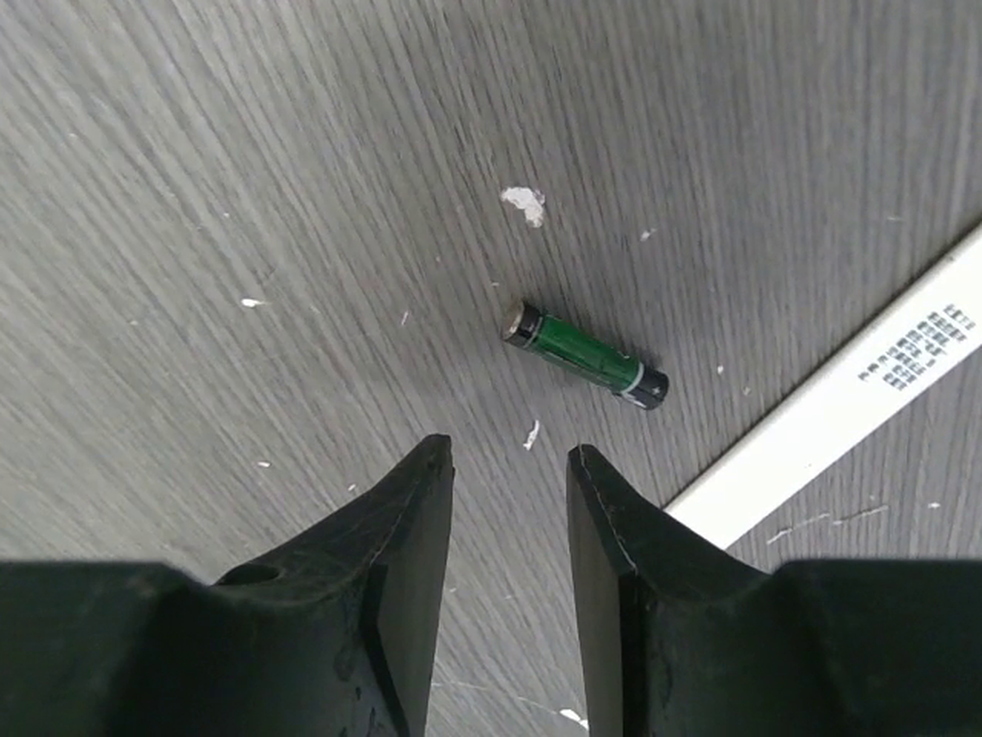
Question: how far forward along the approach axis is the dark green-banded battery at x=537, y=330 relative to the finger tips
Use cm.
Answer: 2.0

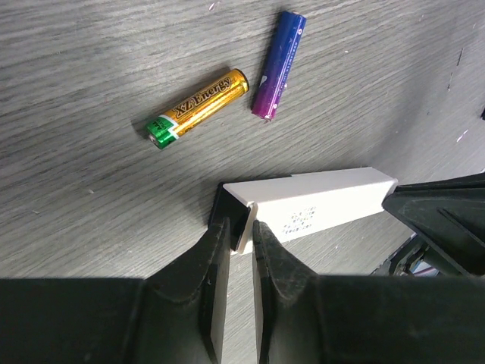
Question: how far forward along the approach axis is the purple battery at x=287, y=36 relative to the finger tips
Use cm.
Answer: 4.6

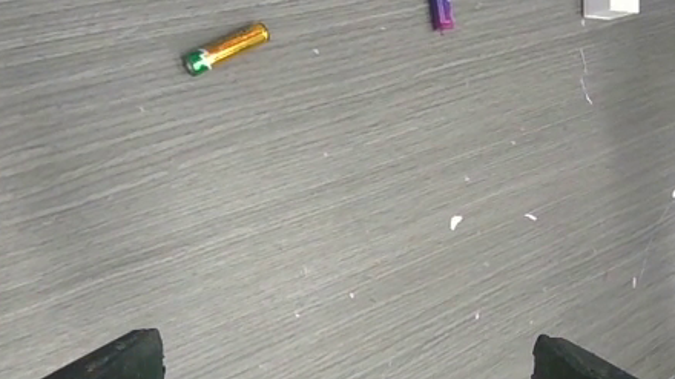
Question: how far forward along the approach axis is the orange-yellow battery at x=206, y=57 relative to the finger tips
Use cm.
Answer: 18.6

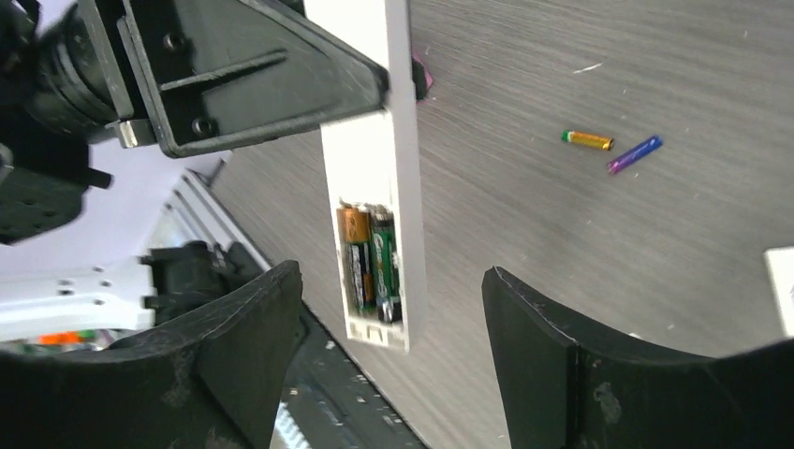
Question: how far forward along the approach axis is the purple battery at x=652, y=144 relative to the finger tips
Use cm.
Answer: 17.6

